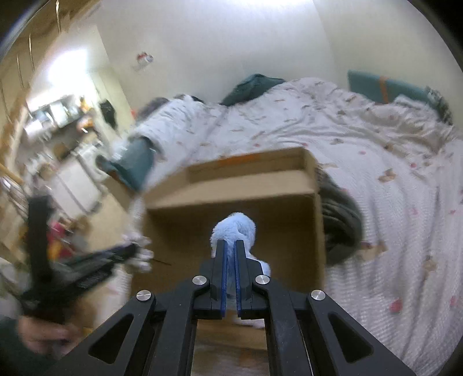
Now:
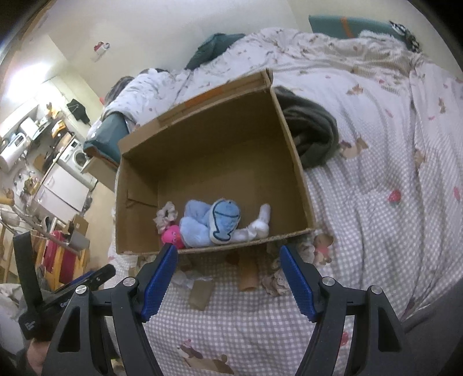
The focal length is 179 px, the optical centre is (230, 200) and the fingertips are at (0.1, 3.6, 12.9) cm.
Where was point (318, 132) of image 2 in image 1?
[346, 233]
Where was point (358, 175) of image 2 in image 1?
[370, 279]
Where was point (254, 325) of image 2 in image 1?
out of view
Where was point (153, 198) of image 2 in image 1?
[171, 255]
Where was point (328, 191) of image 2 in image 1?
[339, 292]
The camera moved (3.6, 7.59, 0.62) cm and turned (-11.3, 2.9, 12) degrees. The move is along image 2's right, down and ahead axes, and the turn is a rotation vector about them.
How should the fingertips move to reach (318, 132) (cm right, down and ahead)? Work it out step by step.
Match in image 1: (346, 233)
Lens distortion: too large to triangulate
Depth ~ 24.4 cm
Right of the camera ~ 14.1 cm
Down from the camera ~ -10.9 cm
From the fingertips = (right, down, depth) - fingertips = (14.1, -10.9, 24.4) - (0.1, 3.6, 12.9) = (14.0, -14.5, 11.5) cm
Would the fingertips close on that exact spot? no
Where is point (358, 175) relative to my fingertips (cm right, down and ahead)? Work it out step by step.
Match in image 1: (370, 279)
Lens distortion: too large to triangulate
Depth ~ 22.6 cm
Right of the camera ~ 20.1 cm
Down from the camera ~ -3.9 cm
From the fingertips = (right, down, depth) - fingertips = (20.1, -3.9, 22.6) - (0.1, 3.6, 12.9) = (20.0, -7.5, 9.7) cm
Would the fingertips close on that exact spot? no
